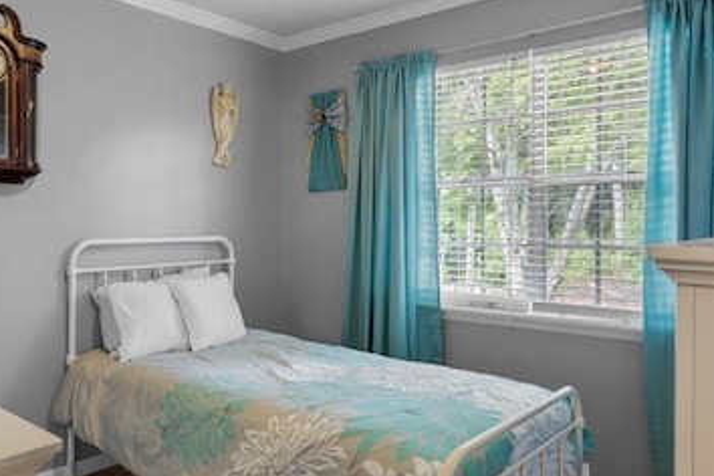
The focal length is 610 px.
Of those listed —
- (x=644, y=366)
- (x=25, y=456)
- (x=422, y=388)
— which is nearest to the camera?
(x=25, y=456)

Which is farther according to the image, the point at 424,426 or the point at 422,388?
the point at 422,388

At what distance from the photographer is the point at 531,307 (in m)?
3.38

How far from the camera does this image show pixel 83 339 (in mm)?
3041

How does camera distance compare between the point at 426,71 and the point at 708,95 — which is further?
the point at 426,71

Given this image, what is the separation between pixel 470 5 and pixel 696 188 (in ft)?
4.92

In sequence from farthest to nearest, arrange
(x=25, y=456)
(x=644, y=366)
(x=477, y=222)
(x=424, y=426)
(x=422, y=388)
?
(x=477, y=222) → (x=644, y=366) → (x=422, y=388) → (x=424, y=426) → (x=25, y=456)

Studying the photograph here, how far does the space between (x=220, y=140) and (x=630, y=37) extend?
7.41ft

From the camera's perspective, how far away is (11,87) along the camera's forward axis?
8.51 ft

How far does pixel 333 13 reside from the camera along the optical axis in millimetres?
3758

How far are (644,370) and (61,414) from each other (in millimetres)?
2753

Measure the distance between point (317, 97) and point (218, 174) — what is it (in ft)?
2.80

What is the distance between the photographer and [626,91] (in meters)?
3.09

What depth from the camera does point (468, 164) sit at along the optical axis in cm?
356

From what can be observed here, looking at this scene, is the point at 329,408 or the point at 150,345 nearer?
the point at 329,408

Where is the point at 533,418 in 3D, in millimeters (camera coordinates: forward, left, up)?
(2227, -595, -624)

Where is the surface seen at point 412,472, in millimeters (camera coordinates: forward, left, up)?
(1806, -150, -676)

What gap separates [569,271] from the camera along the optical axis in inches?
128

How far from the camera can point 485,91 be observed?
11.5ft

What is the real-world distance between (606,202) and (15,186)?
9.33 feet

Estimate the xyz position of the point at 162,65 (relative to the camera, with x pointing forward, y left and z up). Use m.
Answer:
(3.43, 1.14, 1.00)

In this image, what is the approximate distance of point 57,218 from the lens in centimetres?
291

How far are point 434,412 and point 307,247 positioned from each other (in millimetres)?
2169
